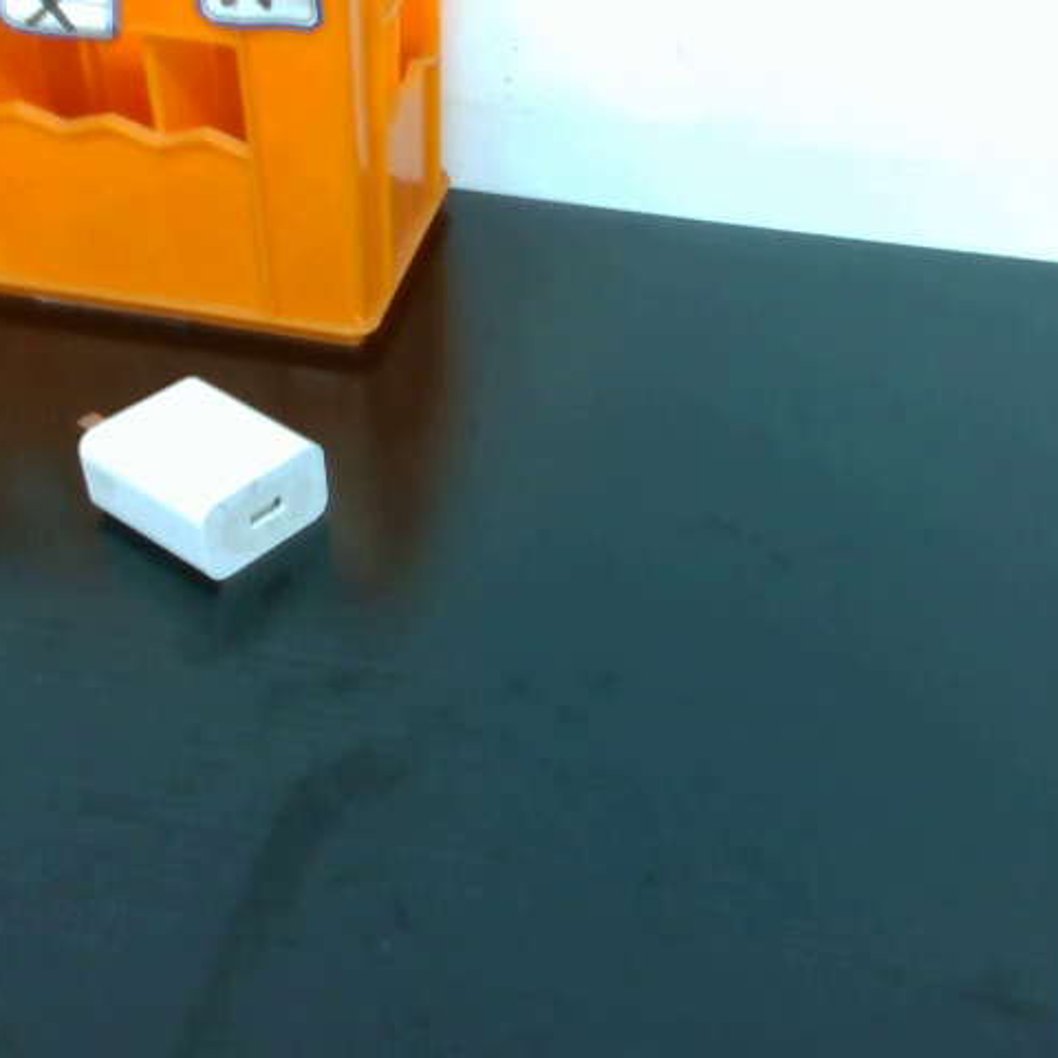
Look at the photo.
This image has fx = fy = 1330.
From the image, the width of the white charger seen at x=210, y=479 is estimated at 6 cm.
